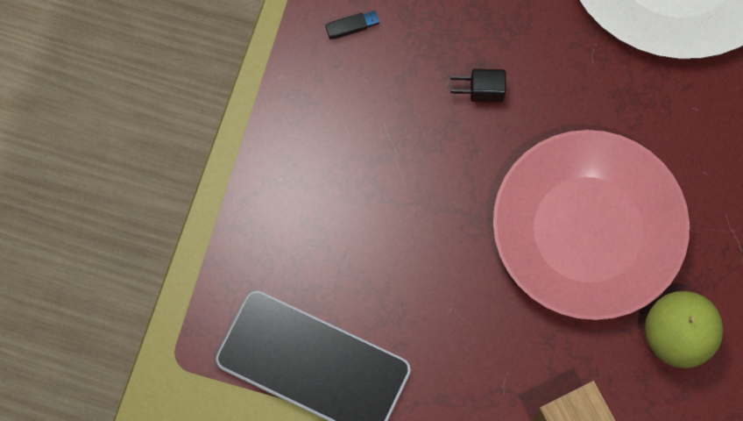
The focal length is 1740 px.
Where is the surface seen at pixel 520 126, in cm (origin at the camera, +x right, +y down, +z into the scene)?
(13.3, -7.5, 154.9)

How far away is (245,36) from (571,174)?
2.703ft

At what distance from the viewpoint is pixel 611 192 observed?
1529 mm

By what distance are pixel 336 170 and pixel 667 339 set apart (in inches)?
12.80

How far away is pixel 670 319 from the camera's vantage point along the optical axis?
144.4cm

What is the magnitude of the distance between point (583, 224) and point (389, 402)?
0.762 ft

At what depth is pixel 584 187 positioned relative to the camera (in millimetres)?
1530

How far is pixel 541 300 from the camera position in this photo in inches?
58.34

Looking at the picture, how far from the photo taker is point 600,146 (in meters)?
1.526

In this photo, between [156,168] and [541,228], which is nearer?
[541,228]

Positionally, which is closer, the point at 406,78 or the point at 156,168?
the point at 406,78

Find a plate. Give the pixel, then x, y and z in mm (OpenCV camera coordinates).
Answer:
(591, 224), at (193, 13, 1521)

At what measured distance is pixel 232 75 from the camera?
7.353ft

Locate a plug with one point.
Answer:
[351,24]

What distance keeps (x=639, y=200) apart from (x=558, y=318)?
0.420ft

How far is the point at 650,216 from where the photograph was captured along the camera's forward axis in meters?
1.520

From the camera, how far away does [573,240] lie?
1.516 metres

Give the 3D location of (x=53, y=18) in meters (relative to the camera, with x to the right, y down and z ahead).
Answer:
(-0.414, -0.249, 2.260)
